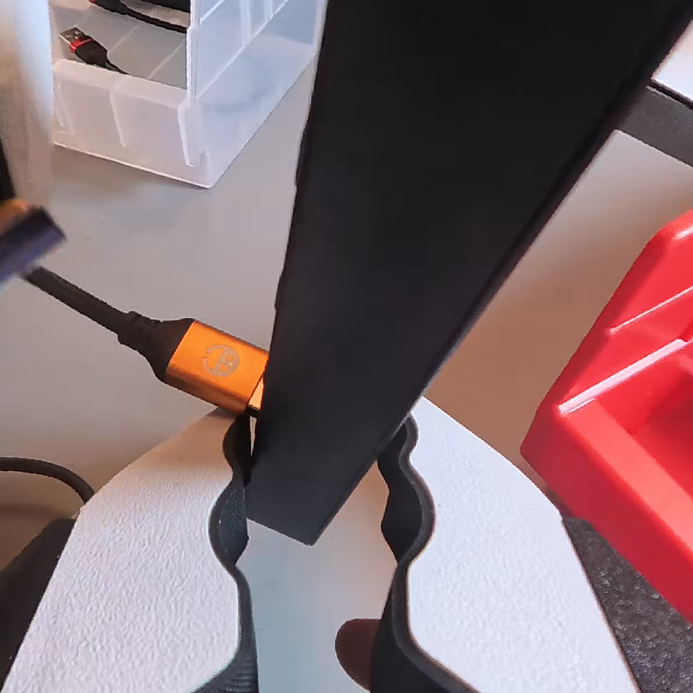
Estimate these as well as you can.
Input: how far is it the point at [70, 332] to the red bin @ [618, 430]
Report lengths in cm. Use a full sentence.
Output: The vector from the point at [70, 332] to the red bin @ [618, 430] has a length of 21 cm.
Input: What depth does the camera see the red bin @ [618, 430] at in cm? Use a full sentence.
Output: The red bin @ [618, 430] lies at roughly 17 cm from the camera.
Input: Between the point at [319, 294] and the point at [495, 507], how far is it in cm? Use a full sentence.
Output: The estimated distance from the point at [319, 294] to the point at [495, 507] is 5 cm.
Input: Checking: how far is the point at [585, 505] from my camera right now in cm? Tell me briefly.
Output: The camera depth at the point at [585, 505] is 17 cm.
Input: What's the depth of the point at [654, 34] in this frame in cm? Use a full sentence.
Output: The estimated depth of the point at [654, 34] from the camera is 4 cm.
